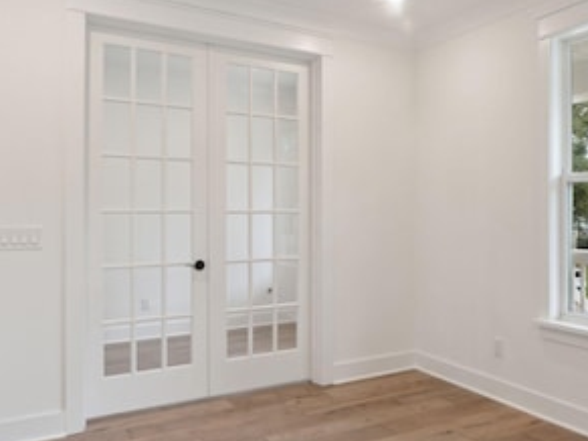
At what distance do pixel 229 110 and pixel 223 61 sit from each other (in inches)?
13.2

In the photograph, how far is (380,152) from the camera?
179 inches

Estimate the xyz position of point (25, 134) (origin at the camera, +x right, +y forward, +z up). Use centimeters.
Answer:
(-142, 359, 48)

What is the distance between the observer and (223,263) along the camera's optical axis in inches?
168

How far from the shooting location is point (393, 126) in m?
4.59

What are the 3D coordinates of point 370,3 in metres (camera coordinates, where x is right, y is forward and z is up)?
(0.54, 3.98, 1.50)

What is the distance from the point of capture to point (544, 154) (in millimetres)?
3415

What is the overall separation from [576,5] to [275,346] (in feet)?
10.1

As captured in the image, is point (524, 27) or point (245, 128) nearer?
point (524, 27)

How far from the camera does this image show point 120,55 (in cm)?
400

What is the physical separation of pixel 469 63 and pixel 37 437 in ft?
11.4

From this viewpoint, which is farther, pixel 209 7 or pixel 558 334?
pixel 209 7

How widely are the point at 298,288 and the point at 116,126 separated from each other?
1661 mm

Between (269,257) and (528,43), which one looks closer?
(528,43)

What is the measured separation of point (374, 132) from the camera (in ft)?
14.8

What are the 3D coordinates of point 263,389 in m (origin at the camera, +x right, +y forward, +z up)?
(-0.17, 4.41, -1.18)

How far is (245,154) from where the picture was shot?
434 cm

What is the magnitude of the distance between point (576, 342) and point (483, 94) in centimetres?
176

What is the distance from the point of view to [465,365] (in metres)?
4.16

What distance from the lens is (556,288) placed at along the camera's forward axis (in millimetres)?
3432

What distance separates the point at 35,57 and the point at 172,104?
0.82m
